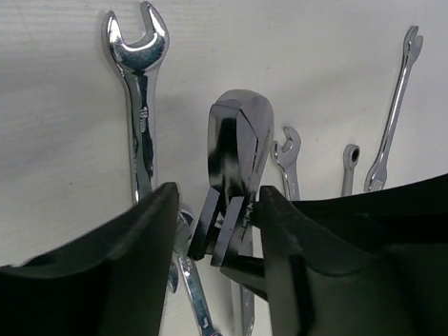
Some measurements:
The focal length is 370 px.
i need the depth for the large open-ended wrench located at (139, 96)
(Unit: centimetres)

Maybe 18.1 cm.

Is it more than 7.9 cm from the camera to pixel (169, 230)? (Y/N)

Y

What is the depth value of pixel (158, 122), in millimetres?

That's 197 mm.

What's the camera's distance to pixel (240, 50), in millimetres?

Roughly 221 mm from the viewpoint.

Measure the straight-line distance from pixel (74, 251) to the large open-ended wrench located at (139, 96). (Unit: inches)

My estimate is 4.4 in.

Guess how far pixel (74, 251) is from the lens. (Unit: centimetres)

The depth is 8.1 cm.

